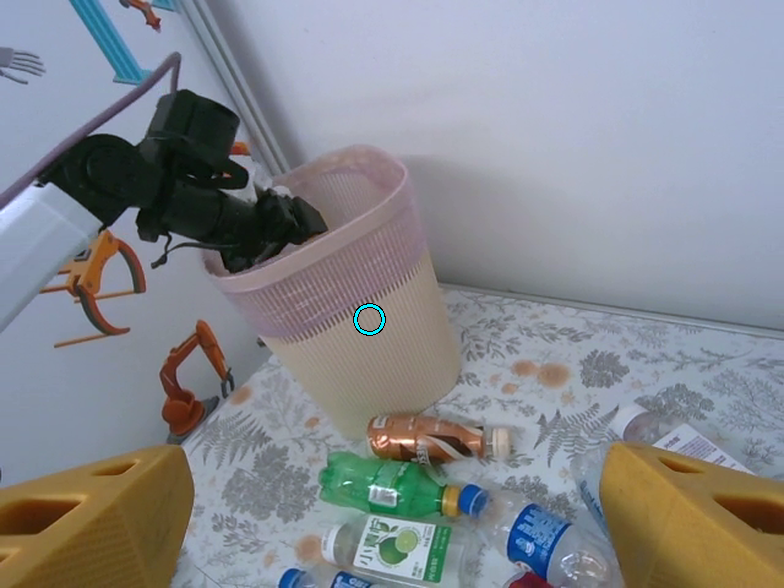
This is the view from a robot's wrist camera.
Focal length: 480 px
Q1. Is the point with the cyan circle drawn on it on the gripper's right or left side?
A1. left

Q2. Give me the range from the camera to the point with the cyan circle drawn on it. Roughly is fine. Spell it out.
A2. twenty-one inches

